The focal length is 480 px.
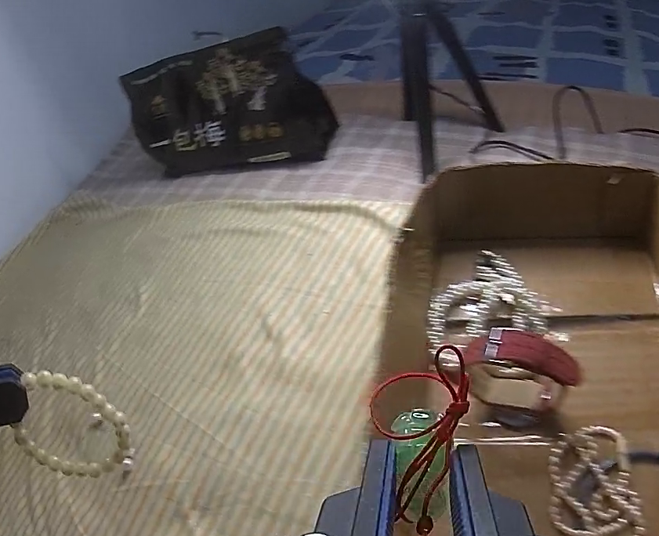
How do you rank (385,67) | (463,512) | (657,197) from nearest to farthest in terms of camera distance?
(463,512), (657,197), (385,67)

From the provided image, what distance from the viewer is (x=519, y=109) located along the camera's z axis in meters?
0.492

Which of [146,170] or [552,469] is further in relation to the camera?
[146,170]

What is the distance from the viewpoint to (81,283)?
18.96 inches

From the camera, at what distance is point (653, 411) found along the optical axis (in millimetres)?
216

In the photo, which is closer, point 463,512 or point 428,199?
point 463,512

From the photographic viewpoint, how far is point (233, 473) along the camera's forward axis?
0.908ft

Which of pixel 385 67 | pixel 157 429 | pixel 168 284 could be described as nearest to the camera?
pixel 157 429

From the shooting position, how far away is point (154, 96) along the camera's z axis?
524 millimetres

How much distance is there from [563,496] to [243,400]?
0.688 ft

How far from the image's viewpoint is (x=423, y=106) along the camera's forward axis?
1.378 feet

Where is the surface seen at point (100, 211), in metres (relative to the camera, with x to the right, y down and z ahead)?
(-0.302, -0.080, 0.583)

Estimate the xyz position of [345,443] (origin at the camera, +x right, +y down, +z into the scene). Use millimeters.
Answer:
(8, 102, 269)

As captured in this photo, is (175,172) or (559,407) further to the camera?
(175,172)

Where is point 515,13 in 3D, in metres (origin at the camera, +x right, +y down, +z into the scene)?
(0.339, -0.519, 0.814)

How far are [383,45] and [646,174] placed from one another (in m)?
0.598

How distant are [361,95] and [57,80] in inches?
18.58

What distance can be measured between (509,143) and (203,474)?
39.5 cm

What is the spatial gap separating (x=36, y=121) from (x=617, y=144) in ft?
2.495

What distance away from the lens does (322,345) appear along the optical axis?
0.327 m

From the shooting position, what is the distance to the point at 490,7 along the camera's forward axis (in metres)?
0.859

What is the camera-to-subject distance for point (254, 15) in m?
0.964

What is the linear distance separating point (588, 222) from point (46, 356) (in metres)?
0.499
